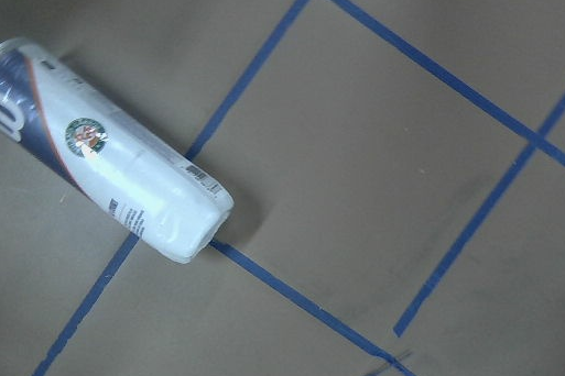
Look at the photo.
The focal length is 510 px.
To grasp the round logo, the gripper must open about 3.0 centimeters.
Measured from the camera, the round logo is 38.4 centimeters away.
